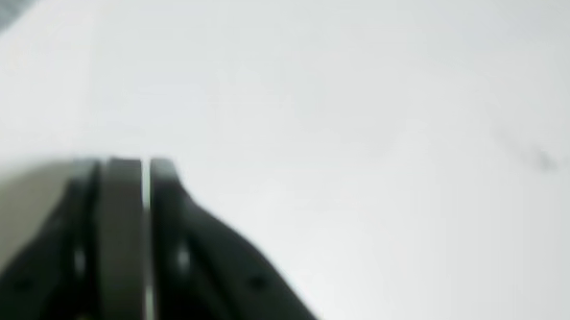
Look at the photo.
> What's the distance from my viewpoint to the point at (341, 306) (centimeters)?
The depth is 12.7 cm.
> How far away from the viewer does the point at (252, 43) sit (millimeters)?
About 131 mm.
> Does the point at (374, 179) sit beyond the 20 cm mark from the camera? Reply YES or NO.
NO
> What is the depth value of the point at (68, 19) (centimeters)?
Close to 11.5 cm.
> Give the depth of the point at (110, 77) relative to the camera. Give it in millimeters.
Roughly 117 mm.
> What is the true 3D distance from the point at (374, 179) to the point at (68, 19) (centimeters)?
Just about 7.5 cm.
